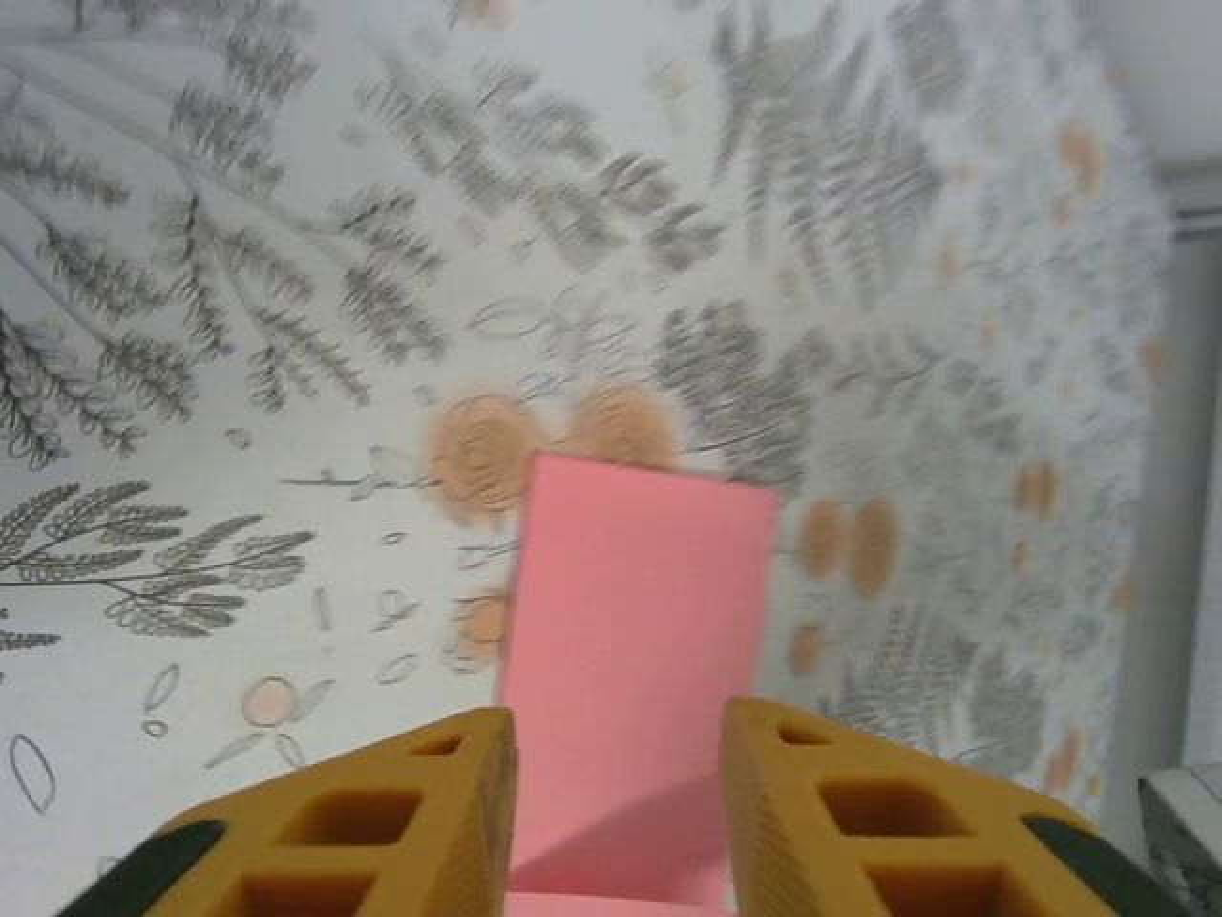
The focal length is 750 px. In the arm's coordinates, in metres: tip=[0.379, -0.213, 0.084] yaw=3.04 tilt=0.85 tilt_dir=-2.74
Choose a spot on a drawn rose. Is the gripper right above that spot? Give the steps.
Drawn rose: at (482, 444)
Going straight down, the gripper lands at: (348, 621)
Offset right in the image ≈ 0.033 m
Offset up in the image ≈ 0.033 m
Image right, in the arm's axes = (cos(yaw), sin(yaw)) = (cos(3.04), sin(3.04)) = (-0.995, 0.101)
Image up, in the arm's axes = (-sin(yaw), cos(yaw)) = (-0.101, -0.995)
Move = offset right × image right + offset up × image up = 0.033 × (-0.995, 0.101) + 0.033 × (-0.101, -0.995) = (-0.036, -0.030) m
New position = tip + move = (0.379, -0.213) + (-0.036, -0.030) = (0.343, -0.243) m
Distance to move = √((-0.036)² + (-0.030)²) = 0.047 m
Lined up (within 0.02 m)? 0.047 ≥ 0.02, so no
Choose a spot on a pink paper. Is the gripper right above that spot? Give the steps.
Pink paper: at (642, 572)
Going straight down, the gripper lands at: (348, 621)
Offset right in the image ≈ 0.083 m
Offset up in the image ≈ -0.004 m
Image right, in the arm's axes = (cos(yaw), sin(yaw)) = (cos(3.04), sin(3.04)) = (-0.995, 0.101)
Image up, in the arm's axes = (-sin(yaw), cos(yaw)) = (-0.101, -0.995)
Move = offset right × image right + offset up × image up = 0.083 × (-0.995, 0.101) + (-0.004) × (-0.101, -0.995) = (-0.082, 0.012) m
New position = tip + move = (0.379, -0.213) + (-0.082, 0.012) = (0.297, -0.201) m
Distance to move = √((-0.082)² + 0.012²) = 0.083 m
Lined up (within 0.02 m)? 0.083 ≥ 0.02, so no
